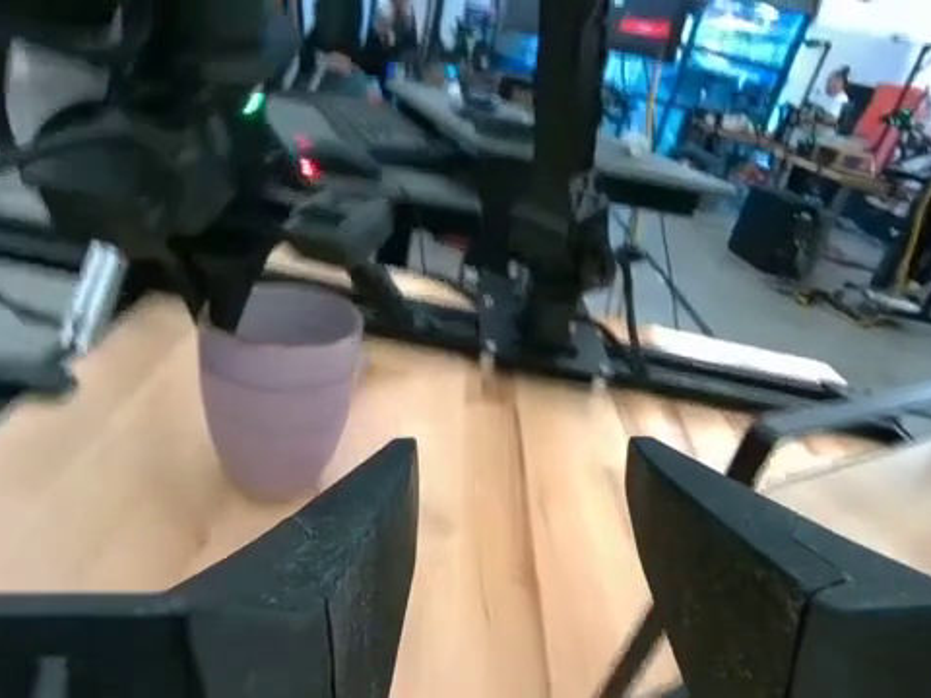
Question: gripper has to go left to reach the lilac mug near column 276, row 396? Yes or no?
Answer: yes

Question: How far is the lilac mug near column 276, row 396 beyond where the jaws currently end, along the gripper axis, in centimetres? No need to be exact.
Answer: 21cm

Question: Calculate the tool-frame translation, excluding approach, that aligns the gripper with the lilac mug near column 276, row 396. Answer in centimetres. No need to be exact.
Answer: left: 11cm, down: 8cm

